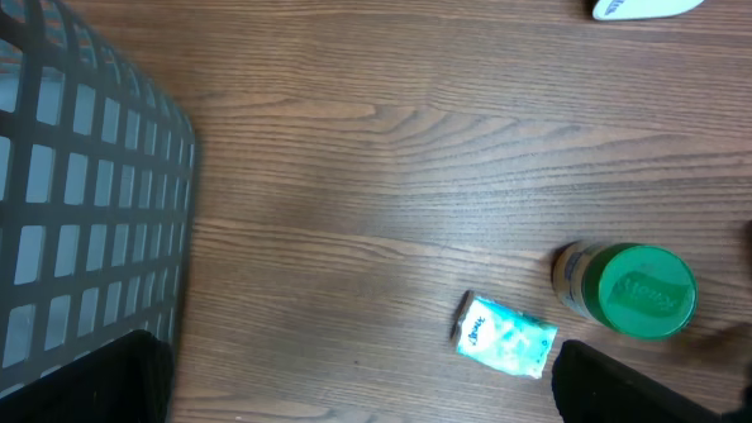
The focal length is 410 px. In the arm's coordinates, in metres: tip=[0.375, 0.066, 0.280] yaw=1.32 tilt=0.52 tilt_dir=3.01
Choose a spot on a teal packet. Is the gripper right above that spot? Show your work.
Teal packet: at (504, 338)
Spot straight below the gripper: (378, 266)
Gap right in the image ≈ 0.106 m
Gap up in the image ≈ -0.058 m
Image right, in the arm's axes = (cos(yaw), sin(yaw)) = (cos(1.32), sin(1.32)) = (0.248, 0.969)
Image up, in the arm's axes = (-sin(yaw), cos(yaw)) = (-0.969, 0.248)
Move = gap right × image right + gap up × image up = 0.106 × (0.248, 0.969) + (-0.058) × (-0.969, 0.248) = (0.082, 0.088) m
Target = tip + move = (0.375, 0.066) + (0.082, 0.088) = (0.457, 0.154) m
Length of the move = √(0.082² + 0.088²) = 0.120 m
Lined up (within 0.02 m)? 0.120 ≥ 0.02, so no
